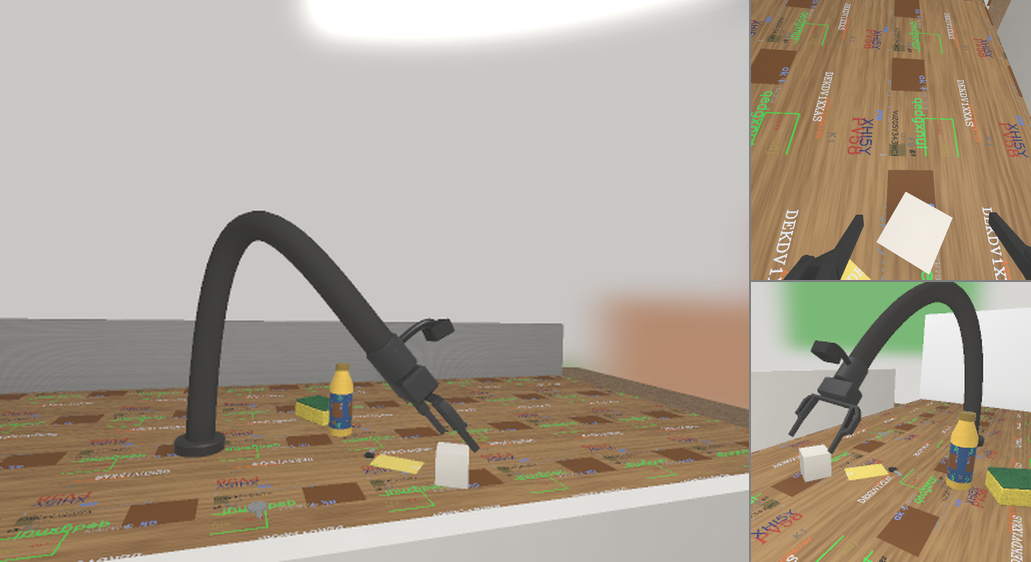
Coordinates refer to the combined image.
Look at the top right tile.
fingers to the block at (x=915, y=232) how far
2.0 cm.
